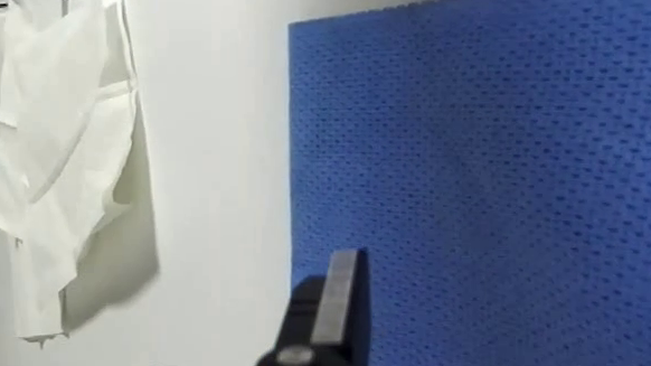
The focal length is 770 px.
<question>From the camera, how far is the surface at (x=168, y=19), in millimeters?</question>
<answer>roughly 417 mm</answer>
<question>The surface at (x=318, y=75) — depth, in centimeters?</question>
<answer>roughly 28.9 cm</answer>
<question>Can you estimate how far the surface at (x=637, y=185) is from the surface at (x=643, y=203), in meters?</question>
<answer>roughly 0.005 m</answer>
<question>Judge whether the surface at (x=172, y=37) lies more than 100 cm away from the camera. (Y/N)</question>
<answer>N</answer>
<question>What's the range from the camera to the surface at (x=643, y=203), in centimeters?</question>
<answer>roughly 17.6 cm</answer>
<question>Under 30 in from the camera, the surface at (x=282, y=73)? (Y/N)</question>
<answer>Y</answer>
